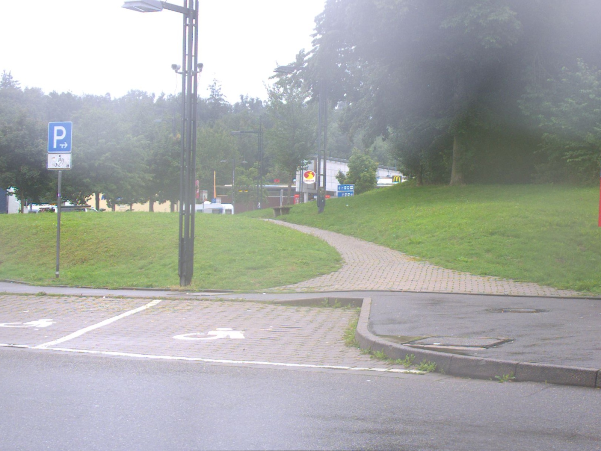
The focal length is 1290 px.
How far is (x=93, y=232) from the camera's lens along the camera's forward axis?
97.7 ft

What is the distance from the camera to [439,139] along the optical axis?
50767 millimetres

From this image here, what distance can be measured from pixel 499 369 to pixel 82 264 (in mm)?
17480

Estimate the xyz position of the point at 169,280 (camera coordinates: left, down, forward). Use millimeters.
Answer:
(2477, 1045, 24413)

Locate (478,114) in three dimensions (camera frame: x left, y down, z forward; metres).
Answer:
(-6.23, -3.85, 45.07)

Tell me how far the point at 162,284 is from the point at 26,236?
8290mm

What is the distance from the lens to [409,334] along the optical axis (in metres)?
14.5

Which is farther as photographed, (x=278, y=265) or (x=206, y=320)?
(x=278, y=265)

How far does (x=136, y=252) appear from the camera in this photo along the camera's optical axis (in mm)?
27623

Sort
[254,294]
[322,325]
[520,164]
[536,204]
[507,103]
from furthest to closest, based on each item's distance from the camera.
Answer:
[520,164] > [507,103] > [536,204] > [254,294] > [322,325]

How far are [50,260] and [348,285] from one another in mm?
8795

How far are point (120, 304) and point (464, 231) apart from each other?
12.2 meters

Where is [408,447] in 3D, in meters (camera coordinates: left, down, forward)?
(-0.69, 1.41, 8.25)

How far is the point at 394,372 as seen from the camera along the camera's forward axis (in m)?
12.3

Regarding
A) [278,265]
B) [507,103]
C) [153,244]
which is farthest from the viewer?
[507,103]

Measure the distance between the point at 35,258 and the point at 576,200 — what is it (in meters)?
16.0

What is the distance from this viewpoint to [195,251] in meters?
23.2

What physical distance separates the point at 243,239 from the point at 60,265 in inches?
160

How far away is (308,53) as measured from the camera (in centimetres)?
4589

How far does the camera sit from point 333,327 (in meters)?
16.5

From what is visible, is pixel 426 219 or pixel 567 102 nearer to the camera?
pixel 426 219

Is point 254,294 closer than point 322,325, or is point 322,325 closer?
point 322,325

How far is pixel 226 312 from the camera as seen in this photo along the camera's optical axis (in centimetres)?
1875
